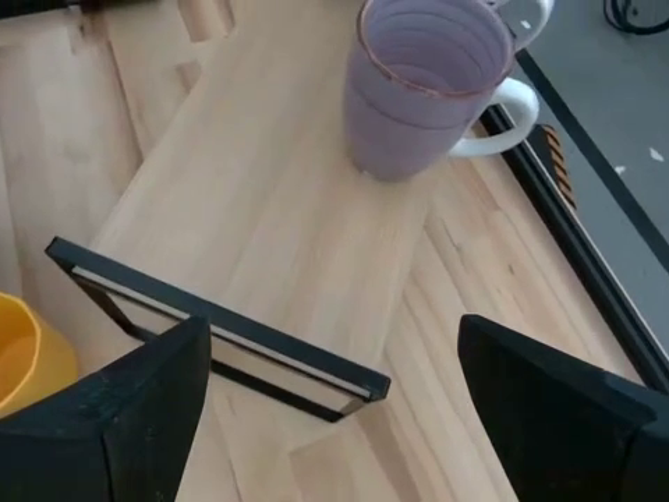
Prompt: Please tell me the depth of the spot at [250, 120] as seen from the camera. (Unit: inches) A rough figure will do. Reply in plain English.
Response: The camera sees the spot at [250, 120] at a depth of 13 in.

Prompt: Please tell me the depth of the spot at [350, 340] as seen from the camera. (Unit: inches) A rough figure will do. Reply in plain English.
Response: The camera sees the spot at [350, 340] at a depth of 11 in.

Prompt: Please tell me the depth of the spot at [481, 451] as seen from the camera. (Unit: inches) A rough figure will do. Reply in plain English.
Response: The camera sees the spot at [481, 451] at a depth of 16 in.

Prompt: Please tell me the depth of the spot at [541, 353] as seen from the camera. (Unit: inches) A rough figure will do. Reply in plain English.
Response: The camera sees the spot at [541, 353] at a depth of 3 in.

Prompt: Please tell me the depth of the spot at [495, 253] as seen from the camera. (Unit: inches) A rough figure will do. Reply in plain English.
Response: The camera sees the spot at [495, 253] at a depth of 19 in.

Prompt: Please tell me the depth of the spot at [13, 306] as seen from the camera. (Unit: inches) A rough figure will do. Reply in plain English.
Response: The camera sees the spot at [13, 306] at a depth of 12 in.

